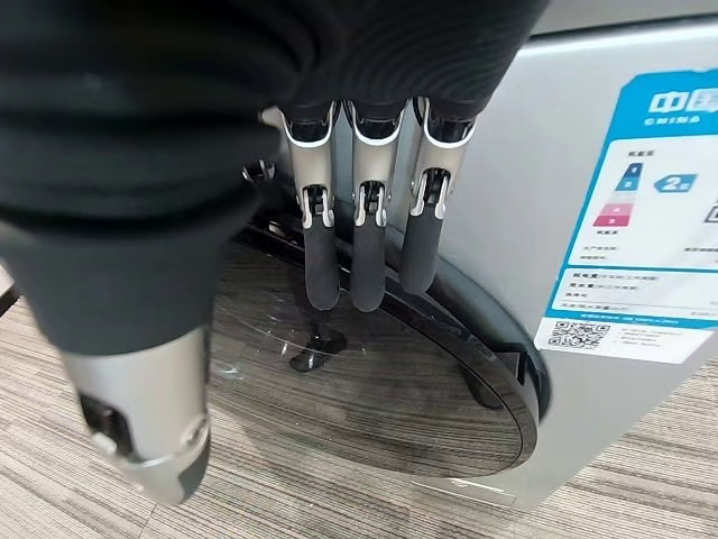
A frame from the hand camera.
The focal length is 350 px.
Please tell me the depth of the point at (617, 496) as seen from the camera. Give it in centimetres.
About 50.3 centimetres from the camera.

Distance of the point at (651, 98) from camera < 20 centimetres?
Yep

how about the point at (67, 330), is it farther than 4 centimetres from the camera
Yep

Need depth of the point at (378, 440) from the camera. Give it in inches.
Looks like 14.9 inches.

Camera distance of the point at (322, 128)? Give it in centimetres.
Depth: 10.4 centimetres.

